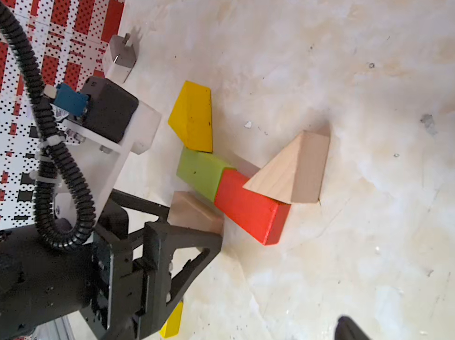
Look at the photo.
Q1. Report fingertip-to-small beige plug at pixel [120, 53] range. I need it in centimeters. Just the number.
A1. 37.8

Q2. How far ahead of your fingertips is the wood wedge at pixel [292, 171], counting only the way the gripper faces, in centimeters? Just the number.
A2. 9.7

Q3. Tell me whether the wood wedge at pixel [292, 171] sits left of the fingers. True or false?
A3. false

